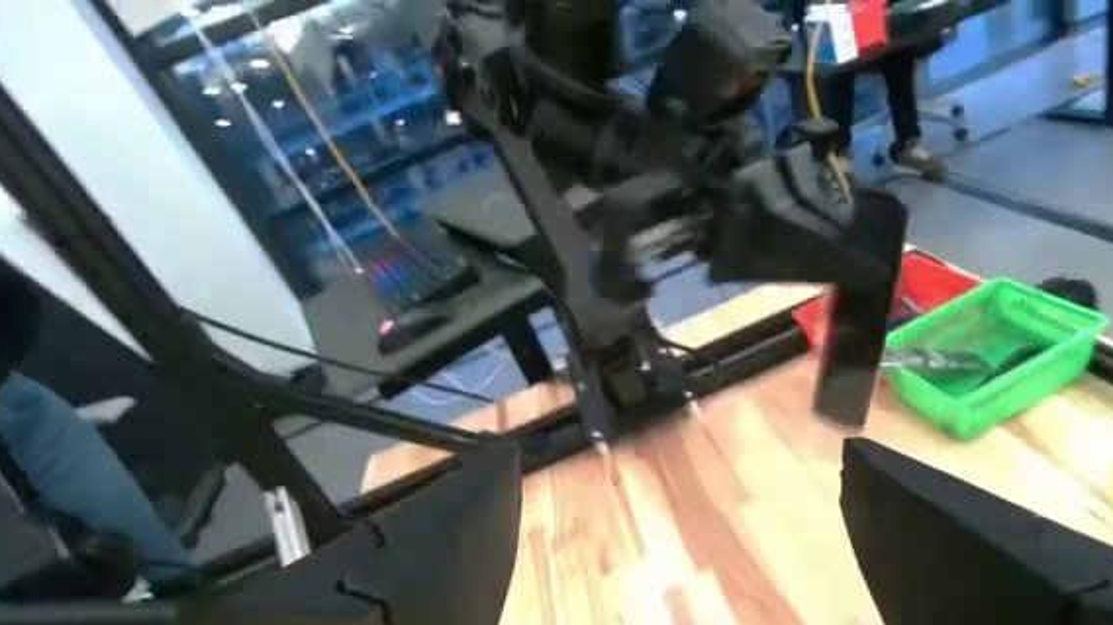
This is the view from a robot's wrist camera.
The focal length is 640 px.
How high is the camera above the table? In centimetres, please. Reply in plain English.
It's 41.0 centimetres up.
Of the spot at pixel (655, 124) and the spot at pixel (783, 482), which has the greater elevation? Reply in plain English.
It's the spot at pixel (655, 124).
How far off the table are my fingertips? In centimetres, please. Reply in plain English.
The drop is 33.8 centimetres.
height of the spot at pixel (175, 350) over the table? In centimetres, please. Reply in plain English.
It's 27.2 centimetres up.
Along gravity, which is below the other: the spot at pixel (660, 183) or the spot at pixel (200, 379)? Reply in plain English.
It's the spot at pixel (200, 379).
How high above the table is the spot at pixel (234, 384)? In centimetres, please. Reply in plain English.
It's 22.2 centimetres up.
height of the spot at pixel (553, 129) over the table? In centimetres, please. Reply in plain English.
It's 35.2 centimetres up.
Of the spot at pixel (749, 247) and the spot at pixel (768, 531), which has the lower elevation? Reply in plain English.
The spot at pixel (768, 531) is lower.
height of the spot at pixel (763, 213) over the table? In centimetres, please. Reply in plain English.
It's 30.4 centimetres up.
